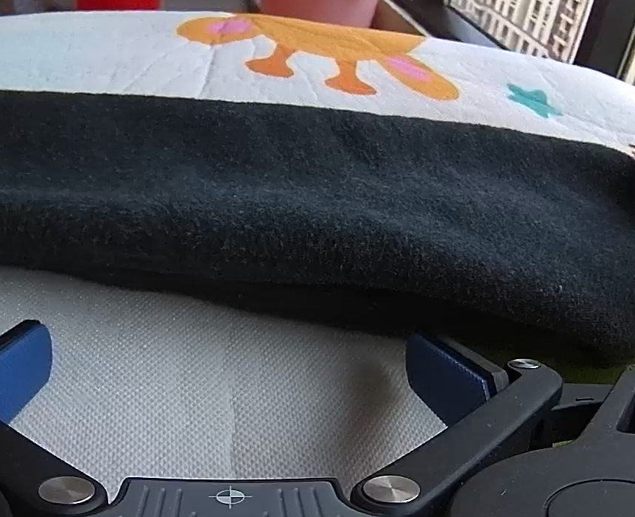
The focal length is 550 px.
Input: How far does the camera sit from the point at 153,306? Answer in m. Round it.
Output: 0.16 m
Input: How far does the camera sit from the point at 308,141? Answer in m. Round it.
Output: 0.21 m
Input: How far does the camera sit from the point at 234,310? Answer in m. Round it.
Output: 0.17 m
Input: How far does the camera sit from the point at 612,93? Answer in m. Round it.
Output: 0.41 m
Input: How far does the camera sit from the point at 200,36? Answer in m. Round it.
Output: 0.32 m
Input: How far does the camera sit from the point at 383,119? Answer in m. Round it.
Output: 0.23 m
